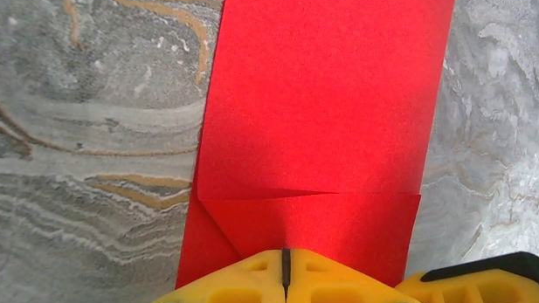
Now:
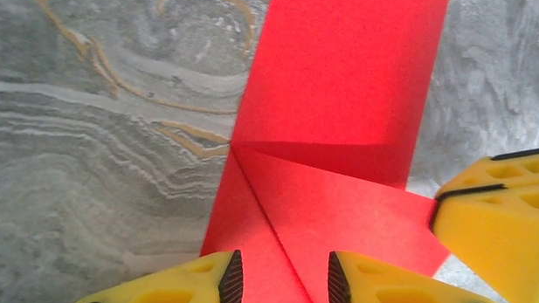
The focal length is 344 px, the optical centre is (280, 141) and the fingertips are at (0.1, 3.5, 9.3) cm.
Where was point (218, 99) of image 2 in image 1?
[172, 137]
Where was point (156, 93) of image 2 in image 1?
[86, 143]
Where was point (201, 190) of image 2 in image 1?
[165, 247]
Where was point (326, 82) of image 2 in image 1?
[308, 98]
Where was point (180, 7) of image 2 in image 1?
[103, 33]
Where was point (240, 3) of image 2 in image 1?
[185, 15]
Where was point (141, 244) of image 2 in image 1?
out of view
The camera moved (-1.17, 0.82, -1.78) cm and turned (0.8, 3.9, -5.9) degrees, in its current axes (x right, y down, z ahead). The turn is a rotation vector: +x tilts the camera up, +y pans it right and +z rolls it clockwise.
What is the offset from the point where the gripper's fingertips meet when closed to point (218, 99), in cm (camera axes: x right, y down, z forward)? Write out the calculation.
In image 1: (172, 137)
Lens distortion: small
Without the rotation = (172, 137) rotated by (-0.8, -3.9, 5.9) degrees = (147, 129)
Parallax in x = 147 - 218 = -71 px
Pixels from centre = 147 - 280 = -133 px
Depth = (focal length × move right - pixels from centre × move ahead) / parallax = (344 × (-1.17) - (-133) × (-1.78)) / (-71) = (-402.48 - 236.74) / (-71) = -639.22 / (-71) = 9.0 cm
Right of the camera = (x - centre x) × depth / focal length = (218 - 280) × 9.0 / 344 = -1.6 cm
Down from the camera = (y - centre y) × depth / focal length = (99 - 141) × 9.0 / 344 = -1.1 cm
From the fingertips = (right, down, depth) - fingertips = (-1.6, -1.1, 9.0) - (0.1, 3.5, 9.3) = (-1.7, -4.6, -0.3) cm
Would closing now pinch that exact spot? no
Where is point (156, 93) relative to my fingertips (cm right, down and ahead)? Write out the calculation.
In image 1: (86, 143)
Lens distortion: small
Without the rotation = (86, 143) rotated by (-0.8, -3.9, 5.9) degrees = (55, 126)
Parallax in x = 55 - 156 = -101 px
Pixels from centre = 55 - 280 = -225 px
Depth = (focal length × move right - pixels from centre × move ahead) / parallax = (344 × (-1.17) - (-225) × (-1.78)) / (-101) = (-402.48 - 400.5) / (-101) = -802.98 / (-101) = 8.0 cm
Right of the camera = (x - centre x) × depth / focal length = (156 - 280) × 8.0 / 344 = -2.9 cm
Down from the camera = (y - centre y) × depth / focal length = (93 - 141) × 8.0 / 344 = -1.1 cm
From the fingertips = (right, down, depth) - fingertips = (-2.9, -1.1, 8.0) - (0.1, 3.5, 9.3) = (-3.0, -4.6, -1.3) cm
Would closing now pinch that exact spot? no
